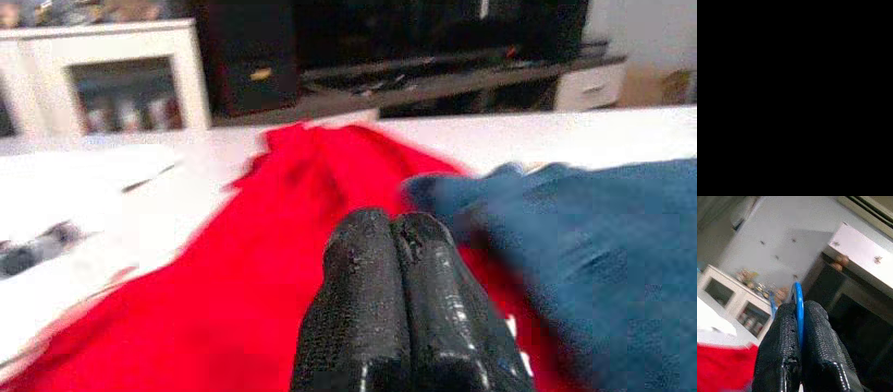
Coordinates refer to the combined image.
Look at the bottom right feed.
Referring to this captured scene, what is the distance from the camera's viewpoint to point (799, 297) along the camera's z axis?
8.5cm

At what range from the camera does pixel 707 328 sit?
2.209 ft

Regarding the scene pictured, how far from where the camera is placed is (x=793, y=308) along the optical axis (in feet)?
0.270

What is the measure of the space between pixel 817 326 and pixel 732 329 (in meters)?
0.833

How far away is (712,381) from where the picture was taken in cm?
37.6

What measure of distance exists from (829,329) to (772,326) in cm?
2.4

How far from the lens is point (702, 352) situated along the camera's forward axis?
0.464 metres

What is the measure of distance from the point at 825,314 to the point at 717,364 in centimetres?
48.2

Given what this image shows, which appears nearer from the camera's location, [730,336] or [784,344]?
[784,344]

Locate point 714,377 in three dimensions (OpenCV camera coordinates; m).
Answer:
(-0.200, 0.209, 0.394)

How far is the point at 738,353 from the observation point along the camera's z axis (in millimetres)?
547

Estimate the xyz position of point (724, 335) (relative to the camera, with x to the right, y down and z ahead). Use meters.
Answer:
(-0.321, 0.190, 0.720)

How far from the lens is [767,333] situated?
0.069 m

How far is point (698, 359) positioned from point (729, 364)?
0.092 metres

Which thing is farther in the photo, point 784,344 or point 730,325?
point 730,325

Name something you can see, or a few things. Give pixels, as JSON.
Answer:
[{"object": "thin blue hanger", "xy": [798, 305]}]

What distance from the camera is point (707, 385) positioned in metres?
0.354
